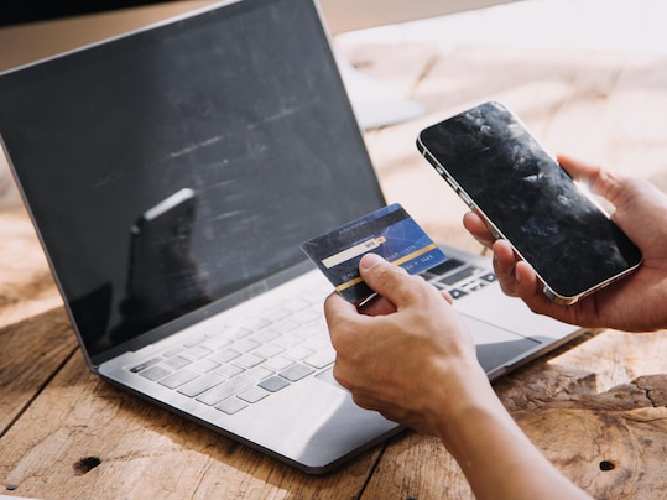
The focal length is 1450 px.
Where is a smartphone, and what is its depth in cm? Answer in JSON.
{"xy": [529, 201], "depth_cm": 94.6}
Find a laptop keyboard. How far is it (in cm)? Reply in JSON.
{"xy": [271, 345], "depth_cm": 94.9}
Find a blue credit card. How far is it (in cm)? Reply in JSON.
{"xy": [376, 240], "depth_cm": 90.5}
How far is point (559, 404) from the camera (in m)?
0.894
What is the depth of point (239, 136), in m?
1.037
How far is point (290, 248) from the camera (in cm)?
104.5
